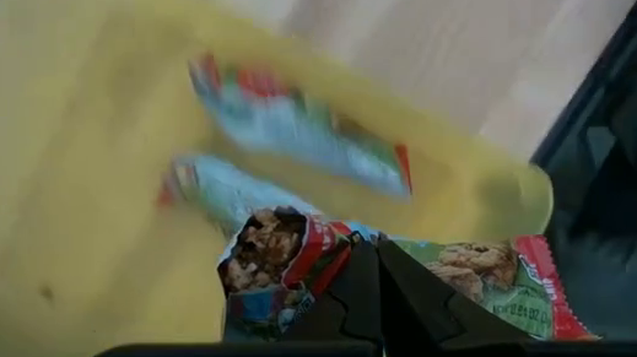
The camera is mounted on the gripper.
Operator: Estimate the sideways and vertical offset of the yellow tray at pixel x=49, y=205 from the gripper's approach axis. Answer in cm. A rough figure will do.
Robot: 18 to the left, 3 down
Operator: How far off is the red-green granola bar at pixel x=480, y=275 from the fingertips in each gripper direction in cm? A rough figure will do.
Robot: 3 to the right, 1 down, 1 forward
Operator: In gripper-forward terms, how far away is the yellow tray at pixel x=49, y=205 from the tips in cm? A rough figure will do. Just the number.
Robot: 11
